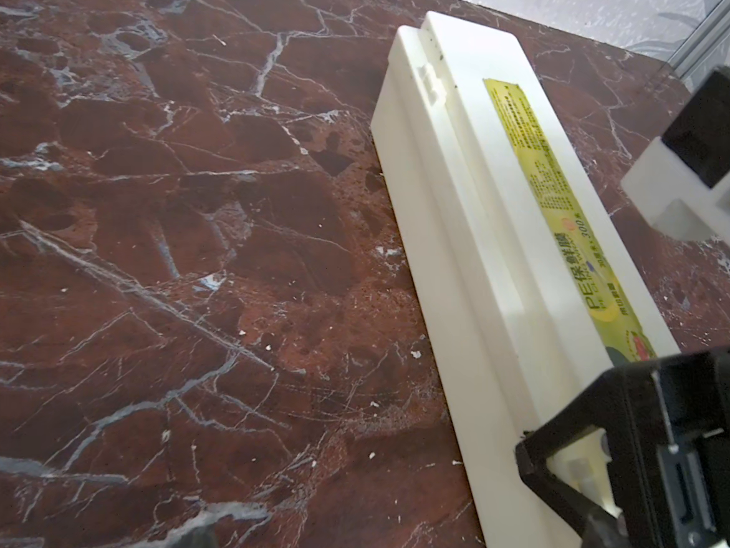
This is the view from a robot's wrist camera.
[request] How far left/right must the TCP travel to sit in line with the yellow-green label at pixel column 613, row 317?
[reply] 103 mm right to line up with the yellow-green label at pixel column 613, row 317.
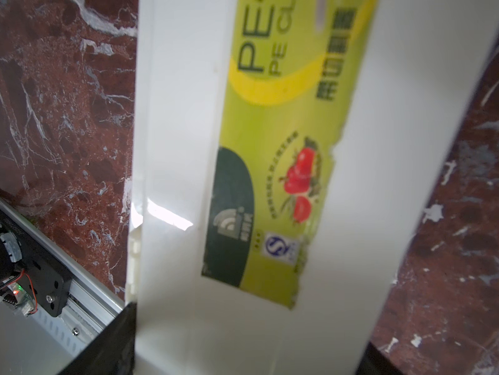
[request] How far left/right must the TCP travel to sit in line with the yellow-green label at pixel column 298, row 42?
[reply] 11 mm right to line up with the yellow-green label at pixel column 298, row 42.
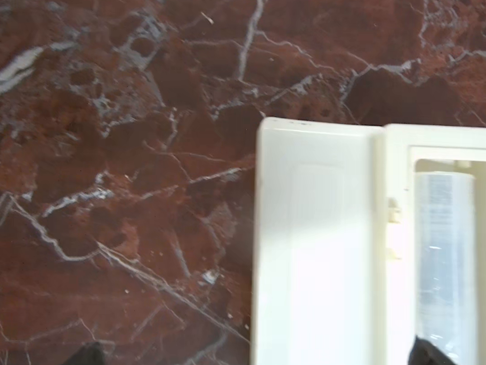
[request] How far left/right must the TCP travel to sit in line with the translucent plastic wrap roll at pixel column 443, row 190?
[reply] 116 mm right to line up with the translucent plastic wrap roll at pixel column 443, row 190.
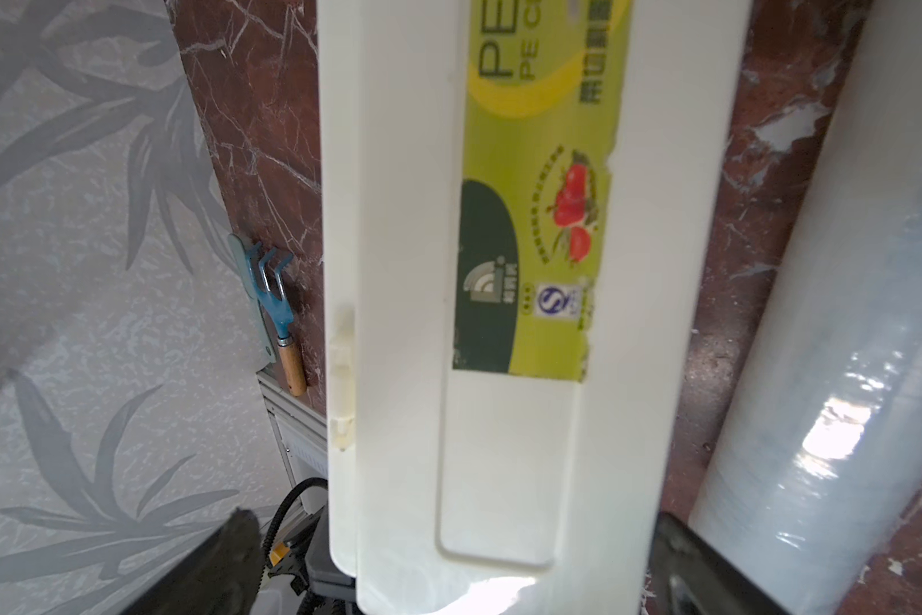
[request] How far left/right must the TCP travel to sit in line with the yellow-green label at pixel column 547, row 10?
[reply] 12 mm right to line up with the yellow-green label at pixel column 547, row 10.
